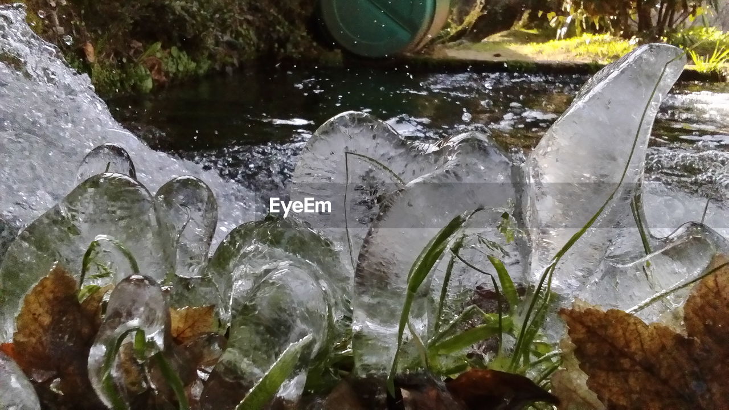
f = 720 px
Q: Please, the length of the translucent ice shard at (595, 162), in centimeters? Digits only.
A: 12.9
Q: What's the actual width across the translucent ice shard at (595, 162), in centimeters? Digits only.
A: 5.2
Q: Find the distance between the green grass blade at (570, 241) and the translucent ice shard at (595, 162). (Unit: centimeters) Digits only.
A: 4.3
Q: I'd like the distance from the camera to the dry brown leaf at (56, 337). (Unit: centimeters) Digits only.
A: 34.3
